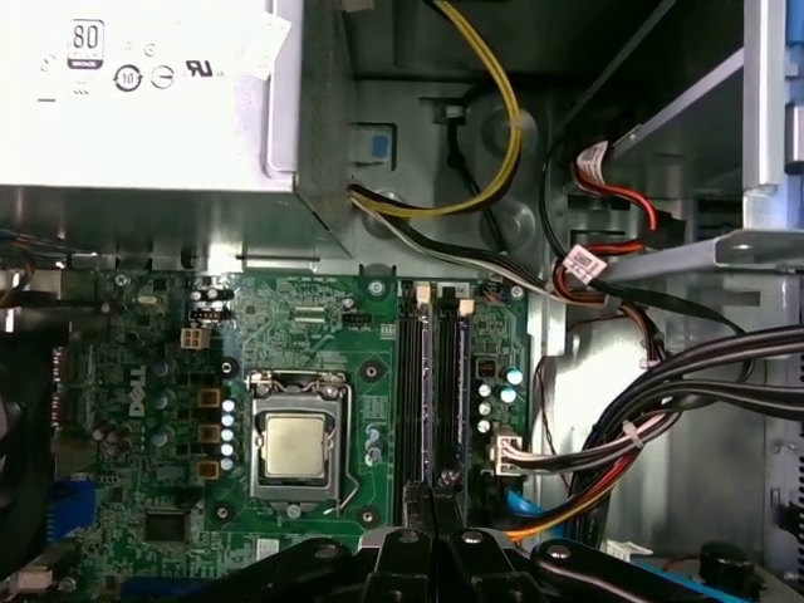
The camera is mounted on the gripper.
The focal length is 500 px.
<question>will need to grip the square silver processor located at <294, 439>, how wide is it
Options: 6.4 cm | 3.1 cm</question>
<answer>3.1 cm</answer>
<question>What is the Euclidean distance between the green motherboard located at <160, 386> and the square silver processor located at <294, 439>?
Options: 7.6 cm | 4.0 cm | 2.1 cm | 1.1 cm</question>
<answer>7.6 cm</answer>
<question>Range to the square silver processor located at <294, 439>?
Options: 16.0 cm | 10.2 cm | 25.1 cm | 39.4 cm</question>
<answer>25.1 cm</answer>
